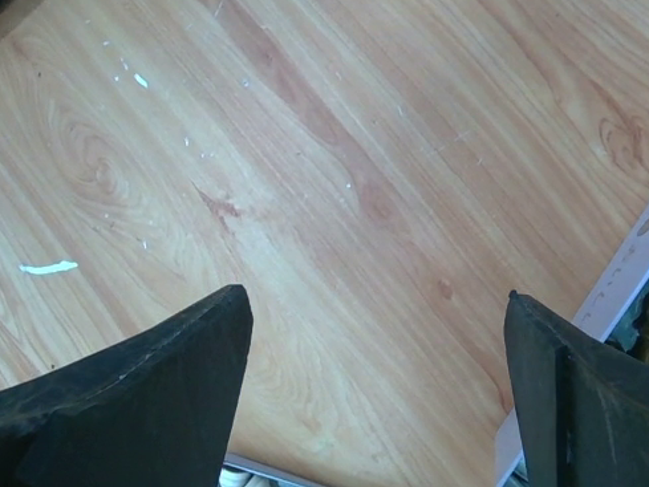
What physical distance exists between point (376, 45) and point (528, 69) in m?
0.068

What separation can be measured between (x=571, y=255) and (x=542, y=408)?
14.3 centimetres

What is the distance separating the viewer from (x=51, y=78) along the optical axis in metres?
0.302

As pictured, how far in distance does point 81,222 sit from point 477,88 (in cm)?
20.4

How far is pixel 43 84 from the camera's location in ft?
0.995

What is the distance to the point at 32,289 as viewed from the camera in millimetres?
312

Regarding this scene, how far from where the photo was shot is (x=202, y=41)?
0.276m

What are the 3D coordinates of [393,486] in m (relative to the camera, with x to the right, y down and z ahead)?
(0.032, 0.112, 0.262)

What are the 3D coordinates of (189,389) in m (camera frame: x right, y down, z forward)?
(-0.025, 0.027, 0.110)

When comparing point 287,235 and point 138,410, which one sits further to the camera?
point 287,235

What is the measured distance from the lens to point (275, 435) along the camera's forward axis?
27.7cm

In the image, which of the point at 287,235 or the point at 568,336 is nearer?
the point at 568,336

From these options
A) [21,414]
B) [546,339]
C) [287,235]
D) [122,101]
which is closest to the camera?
[21,414]

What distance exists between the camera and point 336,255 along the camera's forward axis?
0.263 metres

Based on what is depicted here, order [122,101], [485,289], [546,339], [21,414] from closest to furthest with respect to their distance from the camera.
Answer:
[21,414], [546,339], [485,289], [122,101]

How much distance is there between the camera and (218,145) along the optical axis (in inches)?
10.91

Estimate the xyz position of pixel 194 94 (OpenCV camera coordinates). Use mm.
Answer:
(-61, -71, 279)

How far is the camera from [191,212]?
0.283 m

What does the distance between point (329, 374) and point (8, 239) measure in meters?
0.182

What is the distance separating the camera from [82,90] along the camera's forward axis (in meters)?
0.297

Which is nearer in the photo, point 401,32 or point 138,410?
point 138,410

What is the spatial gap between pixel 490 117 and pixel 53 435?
21.2cm

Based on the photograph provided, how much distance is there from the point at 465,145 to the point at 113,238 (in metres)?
0.178
